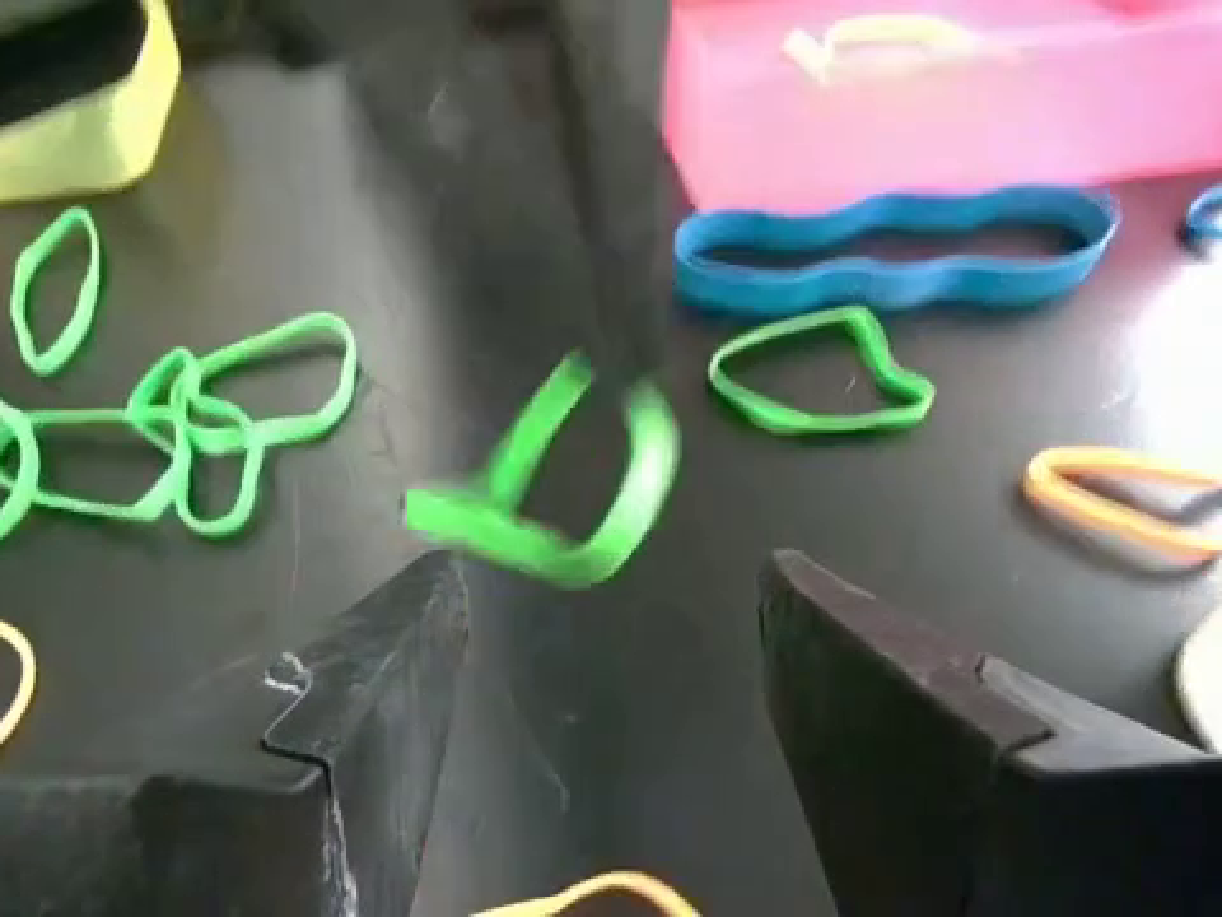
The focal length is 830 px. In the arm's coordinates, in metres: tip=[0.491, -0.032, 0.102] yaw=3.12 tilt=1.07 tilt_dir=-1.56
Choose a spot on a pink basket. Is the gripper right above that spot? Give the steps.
Pink basket: pixel (1101, 90)
Spot straight below the gripper: (620, 830)
Offset right in the image ~ 0.179 m
Offset up in the image ~ 0.226 m
Image right, in the arm's axes = (cos(yaw), sin(yaw)) = (cos(3.12), sin(3.12)) = (-1.000, 0.022)
Image up, in the arm's axes = (-sin(yaw), cos(yaw)) = (-0.022, -1.000)
Move = offset right * image right + offset up * image up = 0.179 * (-1.000, 0.022) + 0.226 * (-0.022, -1.000) = (-0.184, -0.222) m
Goal = tip + move = (0.491, -0.032) + (-0.184, -0.222) = (0.307, -0.254) m
Length of the move = sqrt((-0.184)**2 + (-0.222)**2) = 0.288 m
Lined up (within 0.02 m)? 0.288 >= 0.02, so no
